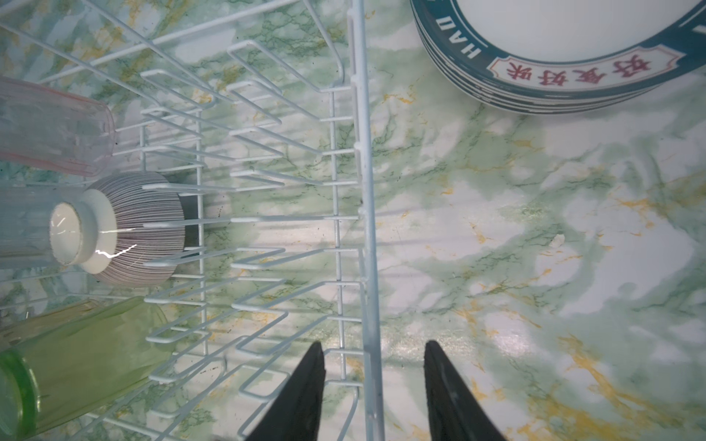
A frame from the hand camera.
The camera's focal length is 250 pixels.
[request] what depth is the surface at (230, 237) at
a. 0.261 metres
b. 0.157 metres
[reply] a. 0.261 metres
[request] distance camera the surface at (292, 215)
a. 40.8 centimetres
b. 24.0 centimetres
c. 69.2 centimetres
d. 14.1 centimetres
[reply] b. 24.0 centimetres
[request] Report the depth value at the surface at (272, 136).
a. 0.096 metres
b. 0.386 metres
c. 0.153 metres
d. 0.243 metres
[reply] d. 0.243 metres
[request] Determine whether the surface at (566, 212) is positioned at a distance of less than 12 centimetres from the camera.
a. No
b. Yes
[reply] a. No
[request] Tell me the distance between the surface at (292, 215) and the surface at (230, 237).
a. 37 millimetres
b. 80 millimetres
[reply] b. 80 millimetres
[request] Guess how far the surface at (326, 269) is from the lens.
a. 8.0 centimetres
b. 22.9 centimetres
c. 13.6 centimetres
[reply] b. 22.9 centimetres
